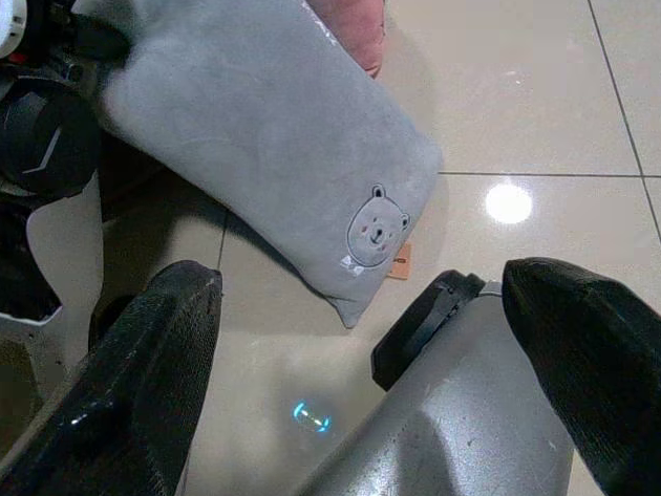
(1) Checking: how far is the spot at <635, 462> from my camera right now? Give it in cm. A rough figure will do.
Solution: 7
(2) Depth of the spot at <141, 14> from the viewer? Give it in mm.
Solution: 319
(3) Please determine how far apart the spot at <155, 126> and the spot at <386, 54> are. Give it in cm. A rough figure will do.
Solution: 45
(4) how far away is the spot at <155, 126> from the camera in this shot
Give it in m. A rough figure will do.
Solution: 0.36
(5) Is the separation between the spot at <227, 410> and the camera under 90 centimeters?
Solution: yes
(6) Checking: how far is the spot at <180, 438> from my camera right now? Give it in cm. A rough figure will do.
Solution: 8
